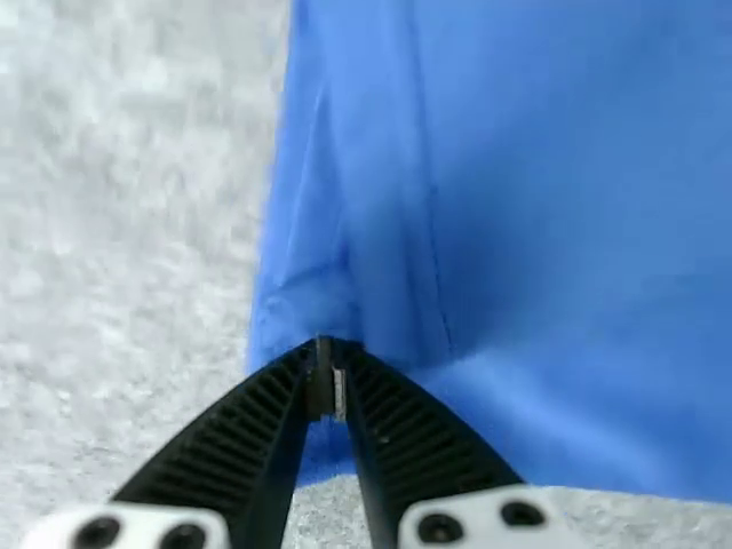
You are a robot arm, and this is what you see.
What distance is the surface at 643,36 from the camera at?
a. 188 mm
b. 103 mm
b.
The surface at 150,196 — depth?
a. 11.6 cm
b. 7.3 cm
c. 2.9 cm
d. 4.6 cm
a.
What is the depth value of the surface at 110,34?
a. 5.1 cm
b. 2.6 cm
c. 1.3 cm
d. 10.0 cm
d.
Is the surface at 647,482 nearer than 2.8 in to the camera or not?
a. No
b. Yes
a.
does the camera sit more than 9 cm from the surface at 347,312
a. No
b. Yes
b.
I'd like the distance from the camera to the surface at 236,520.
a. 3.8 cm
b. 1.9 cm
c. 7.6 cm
c.
